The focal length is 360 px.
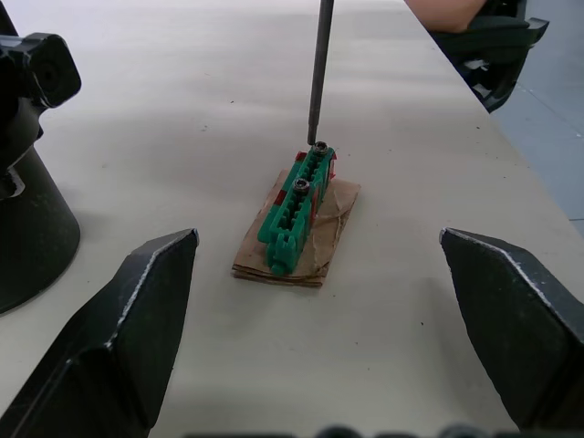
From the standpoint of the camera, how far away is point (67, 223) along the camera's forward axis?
111mm

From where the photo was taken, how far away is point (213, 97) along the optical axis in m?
0.19

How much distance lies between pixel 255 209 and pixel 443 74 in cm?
15.5

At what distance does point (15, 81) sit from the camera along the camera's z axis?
0.07 m

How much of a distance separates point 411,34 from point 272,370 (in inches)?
10.33

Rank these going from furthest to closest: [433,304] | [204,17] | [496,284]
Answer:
[204,17] → [433,304] → [496,284]

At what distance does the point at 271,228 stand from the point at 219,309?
2.8 cm

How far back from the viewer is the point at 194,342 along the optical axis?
95mm

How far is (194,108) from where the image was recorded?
0.18 meters

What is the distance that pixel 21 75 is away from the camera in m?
0.07

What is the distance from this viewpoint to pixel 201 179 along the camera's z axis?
0.14 meters

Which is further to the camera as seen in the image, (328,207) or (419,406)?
(328,207)

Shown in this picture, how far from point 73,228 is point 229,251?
50 millimetres

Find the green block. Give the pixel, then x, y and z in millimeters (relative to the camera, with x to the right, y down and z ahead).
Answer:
(297, 208), at (2, -3, 110)

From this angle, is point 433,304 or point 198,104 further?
point 198,104

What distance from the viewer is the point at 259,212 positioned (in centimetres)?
12.4

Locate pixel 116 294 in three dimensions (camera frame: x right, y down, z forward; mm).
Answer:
(-31, 13, 63)

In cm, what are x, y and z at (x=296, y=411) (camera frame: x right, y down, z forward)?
(0.1, 4.5, 8.3)
